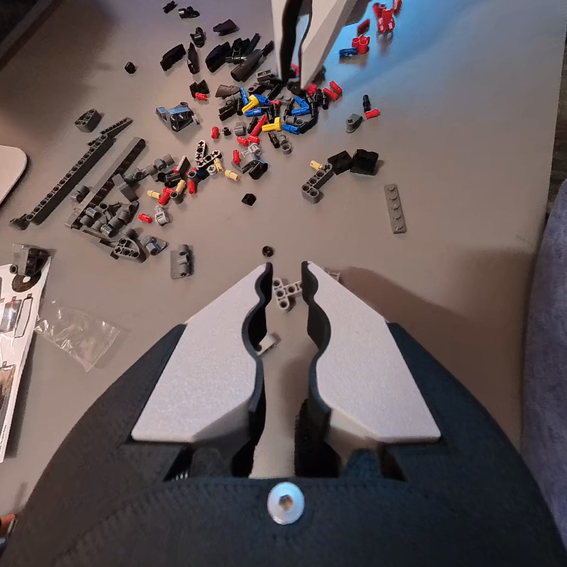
### Of the point at 143,383 and the point at 138,311, which one is farther from the camera?
point at 138,311

### In this picture, how far from the camera is the grey table at pixel 452,133 in m? Just the number.
0.232

### I'd like to know the distance between the point at 453,329 and the grey table at pixel 452,133. (in m) Just the number.
0.156

### camera to the point at 485,316 distance pls
(in m) Just the number.
0.175

### Find the distance between the point at 320,247 and the camera. (in m) Just the number.
0.212

### What distance separates the point at 252,168 from the camera in m? Just the number.
0.243

### How do the point at 79,450 and the point at 453,329 compare, which is closer to the camera?
point at 79,450

